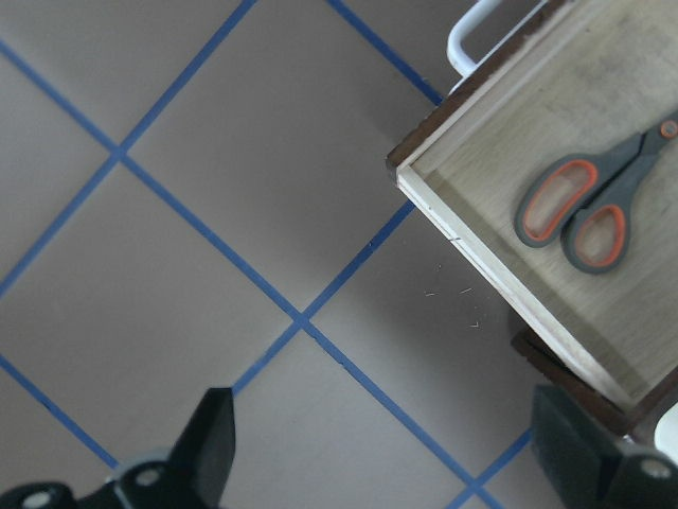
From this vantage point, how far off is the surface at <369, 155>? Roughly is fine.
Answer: From the viewpoint of this photo, the surface at <369, 155> is 46 cm away.
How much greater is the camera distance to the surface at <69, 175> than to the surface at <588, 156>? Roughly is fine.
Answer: Along the optical axis, the surface at <69, 175> lies beyond the surface at <588, 156> by 15 cm.
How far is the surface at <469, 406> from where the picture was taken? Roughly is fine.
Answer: The camera's distance to the surface at <469, 406> comes out to 47 cm.
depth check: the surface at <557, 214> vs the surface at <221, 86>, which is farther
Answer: As for the surface at <557, 214> and the surface at <221, 86>, the farther away is the surface at <221, 86>.
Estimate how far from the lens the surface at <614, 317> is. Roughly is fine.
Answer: The picture puts the surface at <614, 317> at a depth of 34 cm.
